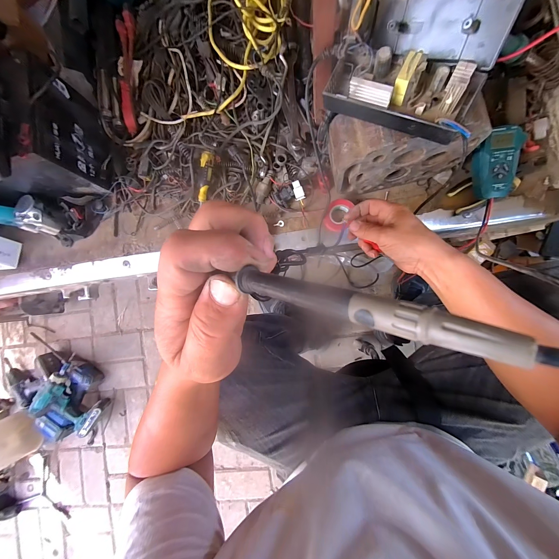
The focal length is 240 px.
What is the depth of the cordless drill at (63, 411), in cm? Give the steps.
Endpoints: (30, 403), (96, 424)
Physical size ≈ 23.5 cm
Size in pixels = sqrt((96 - 30)^2 + (424 - 403)^2) = 69 px
Depth = focal length * physical size / size in pixels = 240 * 23.5 / 69 = 81.7 cm
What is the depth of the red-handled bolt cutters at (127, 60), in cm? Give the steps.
Endpoints: (126, 5), (129, 134)
Physical size ≈ 27.2 cm
Size in pixels = sqrt((129 - 126)^2 + (134 - 5)^2) = 129 px
Depth = focal length * physical size / size in pixels = 240 * 27.2 / 129 = 50.6 cm
